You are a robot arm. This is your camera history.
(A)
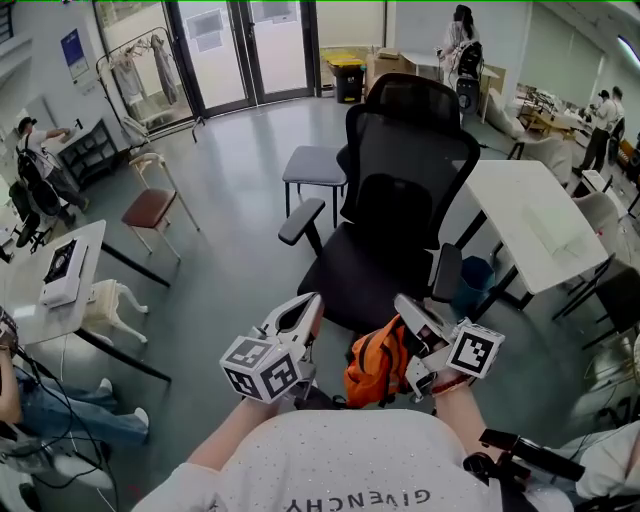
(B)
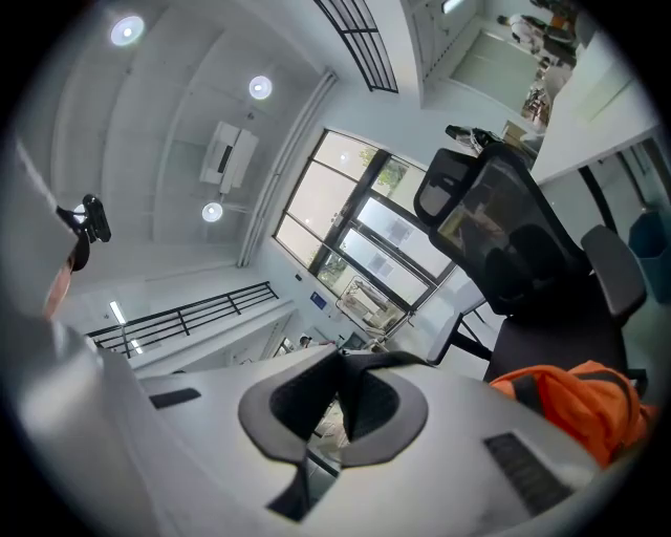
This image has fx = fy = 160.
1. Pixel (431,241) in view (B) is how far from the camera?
Around 2.4 feet.
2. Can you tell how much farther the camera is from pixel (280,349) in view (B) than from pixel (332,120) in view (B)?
8.2 feet, approximately.
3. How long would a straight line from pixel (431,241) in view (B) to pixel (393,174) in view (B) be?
Estimated: 10.0 feet.
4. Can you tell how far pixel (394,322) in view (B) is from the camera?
Estimated at 11.2 feet.
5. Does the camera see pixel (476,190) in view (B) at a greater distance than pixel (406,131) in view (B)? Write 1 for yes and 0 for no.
0
